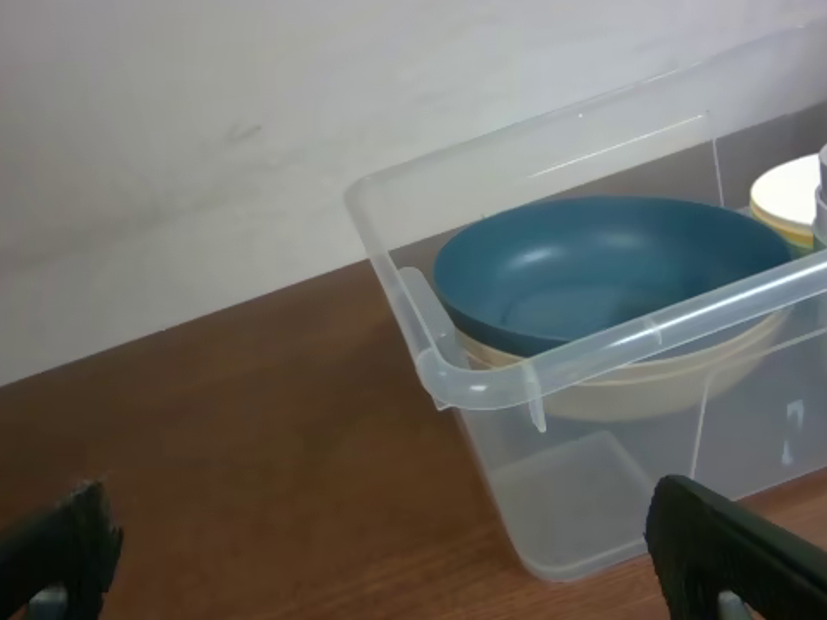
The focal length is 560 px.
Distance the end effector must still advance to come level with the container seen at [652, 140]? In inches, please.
14.7

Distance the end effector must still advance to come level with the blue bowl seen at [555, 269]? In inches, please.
12.5

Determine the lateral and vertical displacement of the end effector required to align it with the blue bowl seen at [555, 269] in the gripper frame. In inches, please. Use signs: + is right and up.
(+4.9, -3.3)

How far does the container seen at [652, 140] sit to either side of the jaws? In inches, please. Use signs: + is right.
+8.0

